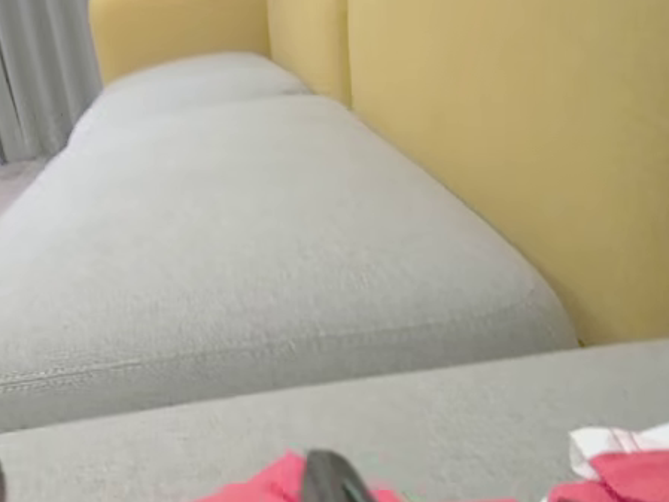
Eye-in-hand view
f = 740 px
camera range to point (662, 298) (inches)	22.5
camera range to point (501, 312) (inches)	21.7
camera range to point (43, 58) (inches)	132.9
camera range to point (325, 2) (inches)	64.1
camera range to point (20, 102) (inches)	133.7
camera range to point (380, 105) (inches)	50.7
